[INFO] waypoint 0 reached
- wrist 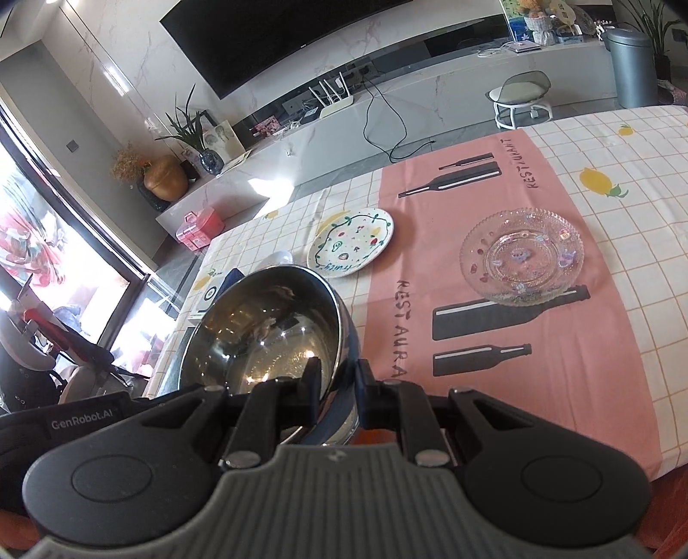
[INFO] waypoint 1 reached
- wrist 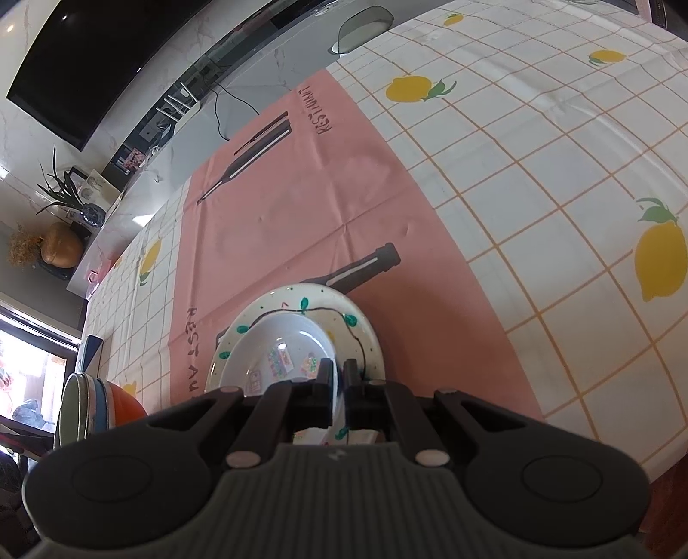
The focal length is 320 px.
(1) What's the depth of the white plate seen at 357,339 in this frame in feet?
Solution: The white plate seen at 357,339 sits about 0.5 ft away.
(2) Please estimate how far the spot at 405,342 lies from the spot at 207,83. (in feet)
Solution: They're about 5.4 ft apart.
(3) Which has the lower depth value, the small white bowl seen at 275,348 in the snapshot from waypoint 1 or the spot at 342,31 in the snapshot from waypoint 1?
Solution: The small white bowl seen at 275,348 in the snapshot from waypoint 1, it seems.
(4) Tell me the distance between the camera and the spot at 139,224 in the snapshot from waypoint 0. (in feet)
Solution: About 7.1 ft.
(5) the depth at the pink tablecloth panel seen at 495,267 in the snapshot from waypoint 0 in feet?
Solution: Roughly 1.1 ft from the viewpoint.
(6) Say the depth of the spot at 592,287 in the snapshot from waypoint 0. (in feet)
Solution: Around 0.8 ft.
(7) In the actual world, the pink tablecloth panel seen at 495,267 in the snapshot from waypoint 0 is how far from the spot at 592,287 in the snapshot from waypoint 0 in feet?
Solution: approx 0.4 ft
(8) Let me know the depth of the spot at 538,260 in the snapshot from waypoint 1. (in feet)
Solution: Somewhere near 0.5 ft.
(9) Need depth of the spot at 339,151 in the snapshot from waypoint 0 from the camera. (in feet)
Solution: I'd estimate 5.2 ft.
